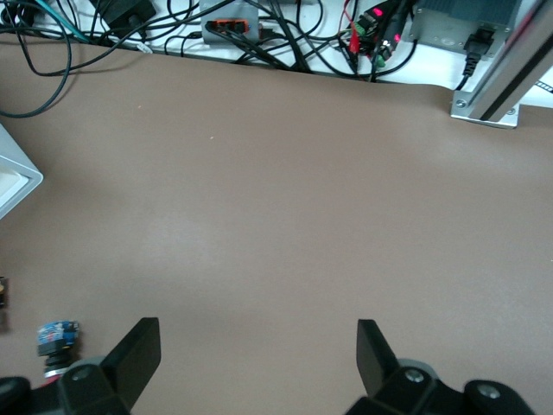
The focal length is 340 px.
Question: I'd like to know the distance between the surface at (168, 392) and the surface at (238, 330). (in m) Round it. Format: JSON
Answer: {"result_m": 0.12}

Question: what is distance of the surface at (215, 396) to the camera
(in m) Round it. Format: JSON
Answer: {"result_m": 0.40}

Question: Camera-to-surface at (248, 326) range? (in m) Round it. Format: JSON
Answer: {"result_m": 0.42}

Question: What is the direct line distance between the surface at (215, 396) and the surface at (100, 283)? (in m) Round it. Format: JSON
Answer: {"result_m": 0.22}

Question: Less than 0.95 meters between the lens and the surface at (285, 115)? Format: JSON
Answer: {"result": true}

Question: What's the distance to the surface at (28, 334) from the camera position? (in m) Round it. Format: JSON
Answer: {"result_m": 0.46}

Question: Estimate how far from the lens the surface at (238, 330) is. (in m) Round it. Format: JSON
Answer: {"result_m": 0.42}

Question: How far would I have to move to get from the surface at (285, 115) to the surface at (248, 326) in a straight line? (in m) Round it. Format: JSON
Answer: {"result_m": 0.29}

